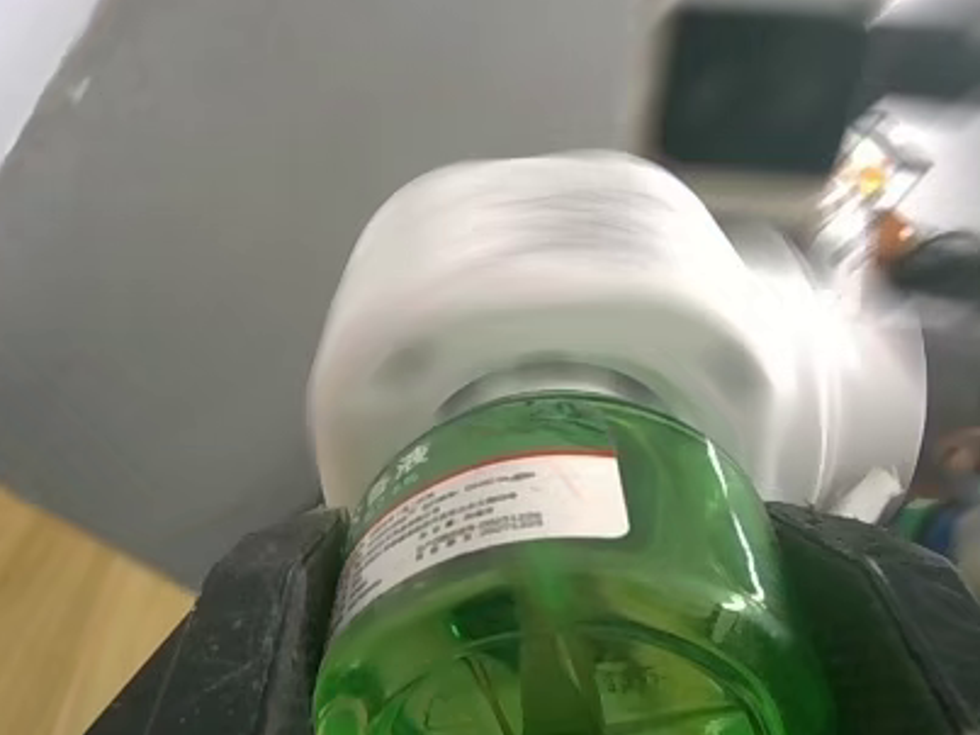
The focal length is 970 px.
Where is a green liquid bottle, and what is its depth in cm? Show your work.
Pixel: (577, 721)
Endpoints: (327, 653), (806, 653)
Size in the image = 806 - 327 = 479 px
True size ≈ 3.7 cm
Depth = focal length × true size / size in the image = 970 × 3.7 / 479 = 7.5 cm
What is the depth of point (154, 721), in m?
0.064
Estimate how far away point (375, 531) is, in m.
0.083
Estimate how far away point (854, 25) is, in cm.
15.9
